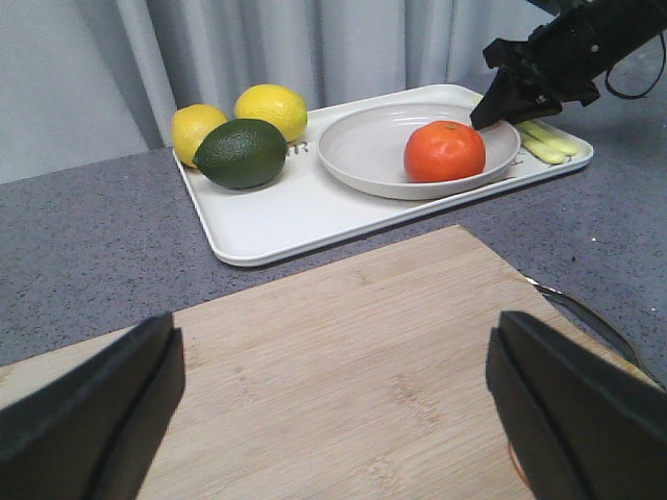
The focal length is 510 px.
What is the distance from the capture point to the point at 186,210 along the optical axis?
476 mm

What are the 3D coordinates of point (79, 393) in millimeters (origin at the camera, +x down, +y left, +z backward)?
(24, 36, -74)

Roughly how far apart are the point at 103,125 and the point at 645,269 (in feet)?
1.748

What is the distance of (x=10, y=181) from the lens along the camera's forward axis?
551 mm

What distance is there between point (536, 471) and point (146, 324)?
76 millimetres

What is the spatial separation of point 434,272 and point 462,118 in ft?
0.960

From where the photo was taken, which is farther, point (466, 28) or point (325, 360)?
point (466, 28)

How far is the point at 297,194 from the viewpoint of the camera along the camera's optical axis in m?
0.483

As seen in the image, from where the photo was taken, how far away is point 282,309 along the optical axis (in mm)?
330

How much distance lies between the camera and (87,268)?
41.1cm

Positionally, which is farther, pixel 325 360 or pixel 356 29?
pixel 356 29

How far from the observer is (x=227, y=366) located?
0.293 metres

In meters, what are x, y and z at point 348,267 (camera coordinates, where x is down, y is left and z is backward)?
(0.029, -0.010, -0.363)

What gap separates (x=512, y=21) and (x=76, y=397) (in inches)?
32.46

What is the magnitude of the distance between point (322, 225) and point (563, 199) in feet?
0.693

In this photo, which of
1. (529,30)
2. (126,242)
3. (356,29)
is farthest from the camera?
(529,30)

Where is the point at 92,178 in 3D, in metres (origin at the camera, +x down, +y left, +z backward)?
(-0.051, 0.257, -0.546)

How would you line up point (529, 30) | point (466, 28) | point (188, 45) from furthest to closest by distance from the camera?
1. point (529, 30)
2. point (466, 28)
3. point (188, 45)

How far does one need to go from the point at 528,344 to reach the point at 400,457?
17.1cm

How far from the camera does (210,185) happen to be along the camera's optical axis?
50.8cm

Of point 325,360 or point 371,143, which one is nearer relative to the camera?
point 325,360

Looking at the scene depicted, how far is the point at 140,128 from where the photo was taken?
598 mm

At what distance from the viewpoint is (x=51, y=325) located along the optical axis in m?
0.357
